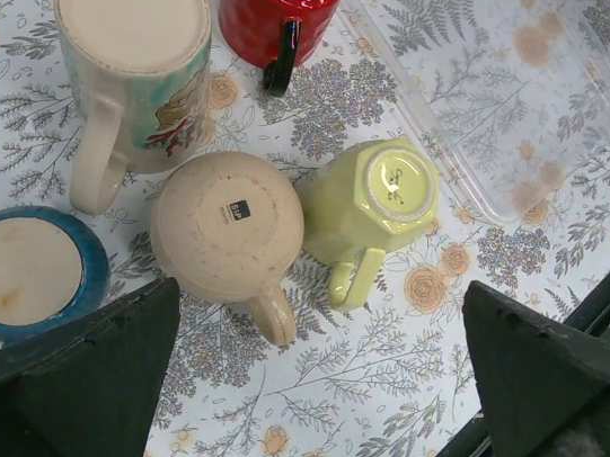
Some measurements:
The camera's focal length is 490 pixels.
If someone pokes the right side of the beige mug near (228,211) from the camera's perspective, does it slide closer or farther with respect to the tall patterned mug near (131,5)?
closer
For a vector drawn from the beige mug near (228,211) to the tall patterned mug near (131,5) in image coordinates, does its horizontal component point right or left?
left
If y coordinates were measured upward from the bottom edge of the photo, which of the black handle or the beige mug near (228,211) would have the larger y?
the black handle
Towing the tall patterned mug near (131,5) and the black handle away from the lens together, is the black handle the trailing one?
no
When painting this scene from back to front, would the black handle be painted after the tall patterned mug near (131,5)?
no
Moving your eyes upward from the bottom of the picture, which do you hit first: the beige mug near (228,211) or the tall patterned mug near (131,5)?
the beige mug
